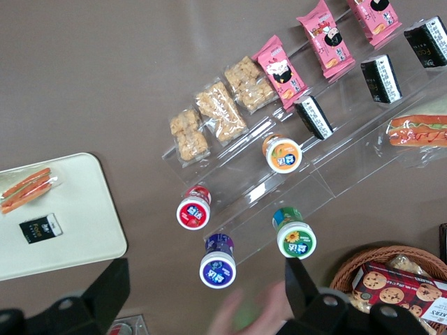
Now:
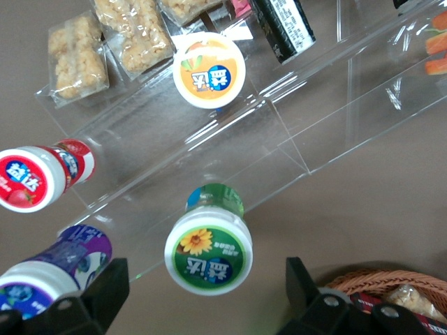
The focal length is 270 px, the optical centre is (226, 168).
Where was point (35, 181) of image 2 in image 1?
[200, 214]
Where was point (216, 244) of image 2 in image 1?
[300, 237]
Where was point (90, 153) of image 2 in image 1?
[208, 193]
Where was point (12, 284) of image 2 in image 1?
[214, 261]
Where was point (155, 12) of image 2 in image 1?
[235, 107]
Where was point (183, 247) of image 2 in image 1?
[287, 239]
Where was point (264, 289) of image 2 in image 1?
[307, 265]
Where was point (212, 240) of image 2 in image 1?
[299, 235]
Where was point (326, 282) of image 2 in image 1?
[348, 257]
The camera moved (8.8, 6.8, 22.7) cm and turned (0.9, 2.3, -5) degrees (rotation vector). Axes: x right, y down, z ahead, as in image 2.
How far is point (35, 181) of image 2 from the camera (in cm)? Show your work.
In image 1: (200, 214)
Lens distortion: small
Corrected for the turn = (200, 214) rotated by (-0.9, -2.3, 5) degrees = (185, 216)
Parallax in x = 185 - 35 = 150 px
Pixels from centre = 185 - 226 = -41 px
Depth = (focal length * move right - pixels from centre * move ahead) / parallax = (270 * 8.8 - (-41) * 22.7) / 150 = (2376 - (-930.7)) / 150 = 3306.7 / 150 = 22.0 cm
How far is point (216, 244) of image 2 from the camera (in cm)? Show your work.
In image 1: (300, 237)
Lens distortion: small
Corrected for the turn = (300, 237) rotated by (-0.9, -2.3, 5) degrees = (282, 247)
Parallax in x = 282 - 216 = 66 px
Pixels from centre = 282 - 226 = 56 px
Depth = (focal length * move right - pixels from centre * move ahead) / parallax = (270 * 8.8 - 56 * 22.7) / 66 = (2376 - 1271.2) / 66 = 1104.8 / 66 = 16.7 cm
